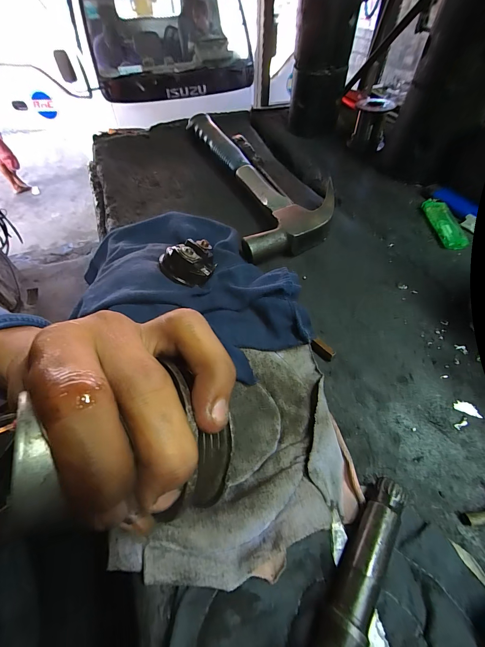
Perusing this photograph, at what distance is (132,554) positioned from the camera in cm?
13.9

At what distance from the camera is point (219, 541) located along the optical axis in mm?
139

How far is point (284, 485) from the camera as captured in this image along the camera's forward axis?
0.15 m

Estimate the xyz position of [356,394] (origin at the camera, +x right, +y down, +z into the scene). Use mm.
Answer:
(80, 50, 199)

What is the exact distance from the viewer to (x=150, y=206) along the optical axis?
1.203 feet

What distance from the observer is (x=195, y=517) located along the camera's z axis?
0.15 metres

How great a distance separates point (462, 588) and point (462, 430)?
0.08 m

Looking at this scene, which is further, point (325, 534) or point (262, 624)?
point (325, 534)

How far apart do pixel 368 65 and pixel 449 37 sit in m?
0.21

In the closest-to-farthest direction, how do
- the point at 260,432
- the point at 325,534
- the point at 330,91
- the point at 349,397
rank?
the point at 325,534 < the point at 260,432 < the point at 349,397 < the point at 330,91

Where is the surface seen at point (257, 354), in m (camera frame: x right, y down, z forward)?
(0.011, 0.023, 0.211)

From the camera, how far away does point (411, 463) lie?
0.17 m

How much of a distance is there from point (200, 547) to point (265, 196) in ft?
1.05

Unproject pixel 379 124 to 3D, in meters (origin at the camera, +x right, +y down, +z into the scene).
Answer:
(0.194, -0.281, 0.401)

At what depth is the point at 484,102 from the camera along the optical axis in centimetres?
28.4

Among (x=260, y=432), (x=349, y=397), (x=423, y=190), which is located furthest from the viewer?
(x=423, y=190)

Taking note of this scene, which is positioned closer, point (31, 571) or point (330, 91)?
point (31, 571)

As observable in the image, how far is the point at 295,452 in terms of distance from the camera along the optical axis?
169 millimetres

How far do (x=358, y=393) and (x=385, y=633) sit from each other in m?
0.12

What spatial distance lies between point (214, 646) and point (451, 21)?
0.48 metres

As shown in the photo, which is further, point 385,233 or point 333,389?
point 385,233

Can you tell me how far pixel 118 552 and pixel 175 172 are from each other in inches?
17.37

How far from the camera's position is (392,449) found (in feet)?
0.58
